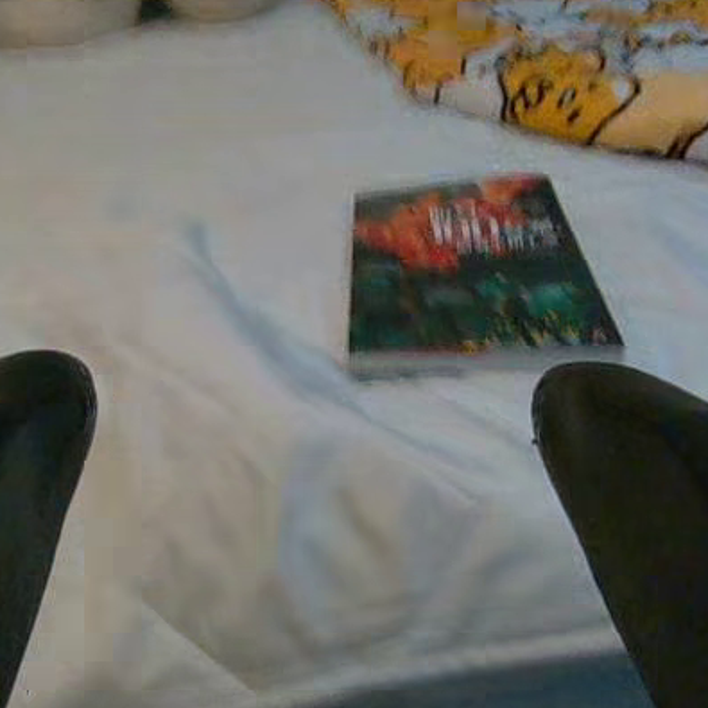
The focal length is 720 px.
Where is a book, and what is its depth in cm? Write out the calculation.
Location: (474, 271)
Edge pixels: (349, 287), (586, 262)
Apparent span = sqrt((586 - 349)**2 + (287 - 262)**2) = 238 px
Actual span ~ 14.1 cm
Distance from the camera = focal length * actual span / apparent span = 720 * 14.1 / 238 = 42.7 cm
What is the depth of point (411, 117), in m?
0.70
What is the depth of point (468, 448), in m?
0.33
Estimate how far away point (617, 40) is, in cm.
81.9
